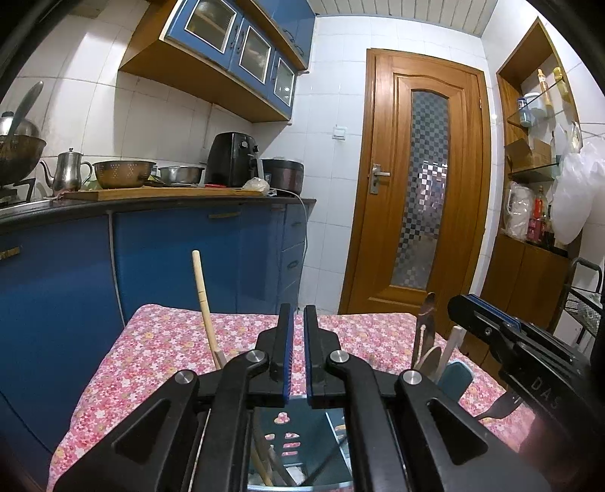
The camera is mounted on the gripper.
Depth comparison between pixel (148, 367) and pixel (488, 228): which is farther? Reply in plain English.
=> Probably pixel (488, 228).
Could you estimate how far pixel (229, 246) is from the camera, in m? Reply in plain English.
=> The depth is 0.749 m.
Tell me how far it is between pixel (460, 223) and pixel (354, 77). [m] Reply in plain English.
=> 1.182 m or so.
what is distance of pixel (297, 131) to the camera
[m] Reply in plain English.
=> About 1.429 m.
How far from the camera would you say pixel (354, 77) is, in m? Reply in plain English.
=> Looks like 1.219 m.
Need depth of pixel (292, 274) from the camera. [m] Reply in plain English.
=> Pixel (292, 274) sits about 1.406 m away.
Pixel (460, 223) — depth, in m? Reply in plain English.
=> Roughly 1.196 m.
How long would a straight line from pixel (148, 367) to pixel (297, 131) be, in m? Reply in plain English.
=> Looks like 1.554 m.
